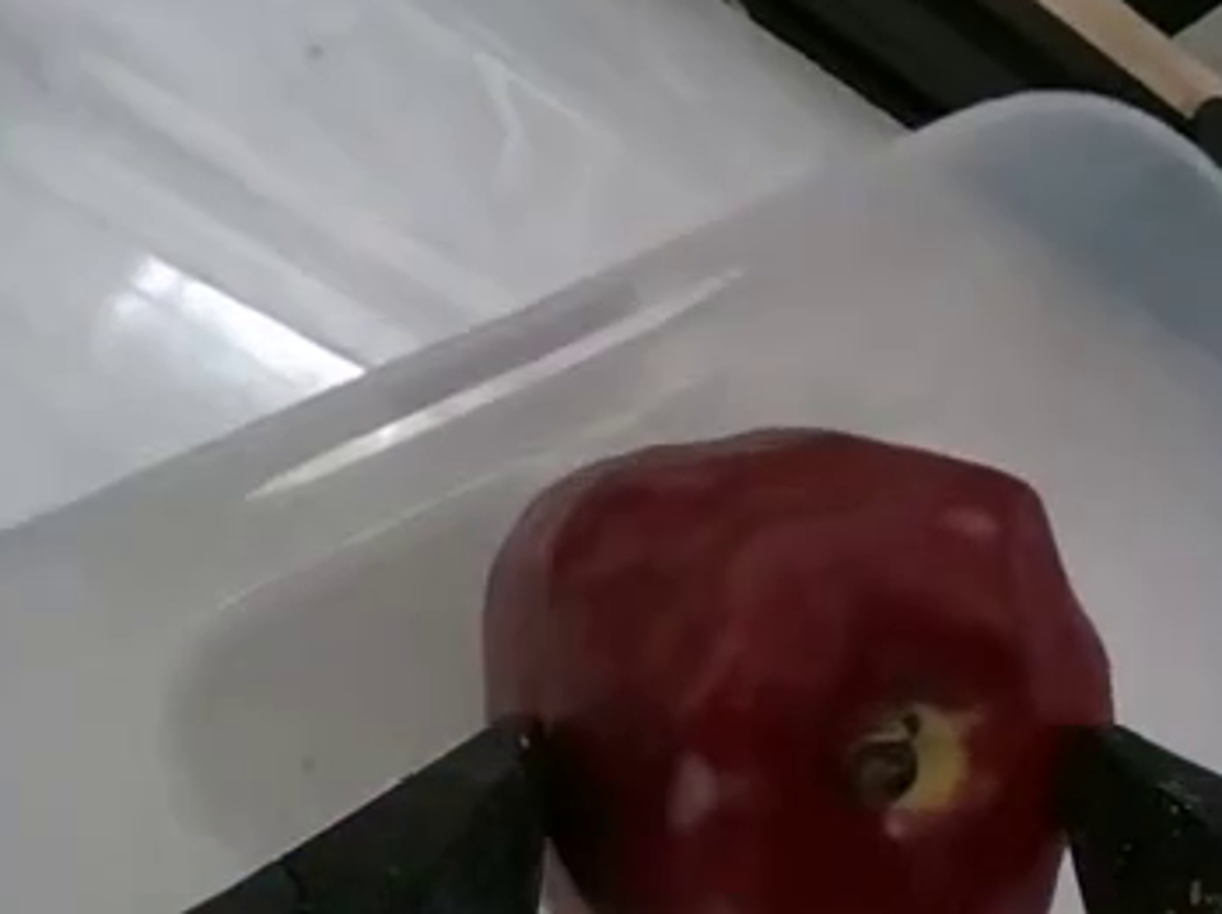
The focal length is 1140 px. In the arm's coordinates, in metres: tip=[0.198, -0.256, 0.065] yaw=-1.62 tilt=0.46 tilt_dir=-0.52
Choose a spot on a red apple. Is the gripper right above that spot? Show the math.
Red apple: pixel (793, 719)
Spot straight below the gripper: (817, 768)
Offset right in the picture ≈ -0.005 m
Offset up in the picture ≈ 0.005 m
Picture right, in the arm's axes = (cos(yaw), sin(yaw)) = (cos(-1.62), sin(-1.62)) = (-0.049, -0.999)
Picture up, in the arm's axes = (-sin(yaw), cos(yaw)) = (0.999, -0.049)
Move = offset right · picture right + offset up · picture up = -0.005 · (-0.049, -0.999) + 0.005 · (0.999, -0.049) = (0.005, 0.005) m
New position = tip + move = (0.198, -0.256) + (0.005, 0.005) = (0.203, -0.251) m
Length of the move = √(0.005² + 0.005²) = 0.007 m
Lined up (within 0.02 m)? 0.007 < 0.02, so yes
